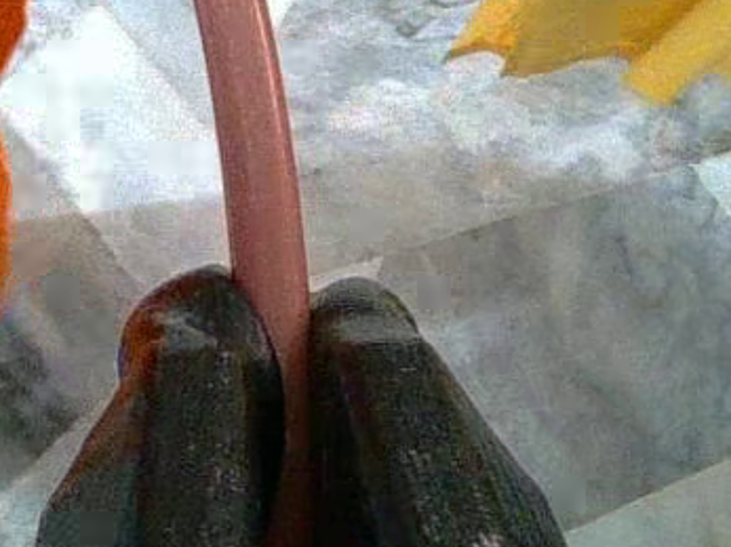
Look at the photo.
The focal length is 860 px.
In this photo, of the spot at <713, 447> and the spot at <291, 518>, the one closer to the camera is the spot at <291, 518>.
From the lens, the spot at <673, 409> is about 0.906 metres away.
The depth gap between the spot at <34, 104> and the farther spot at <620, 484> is 0.127 metres.
